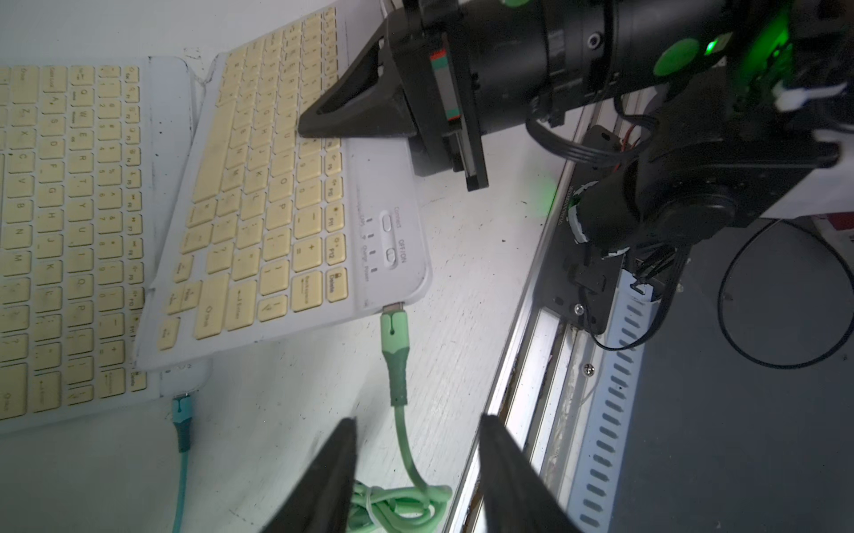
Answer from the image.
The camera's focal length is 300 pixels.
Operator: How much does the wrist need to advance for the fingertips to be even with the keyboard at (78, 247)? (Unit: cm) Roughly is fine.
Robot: 12cm
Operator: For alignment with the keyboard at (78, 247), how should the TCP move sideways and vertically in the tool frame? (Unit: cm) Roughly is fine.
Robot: 23cm left and 1cm up
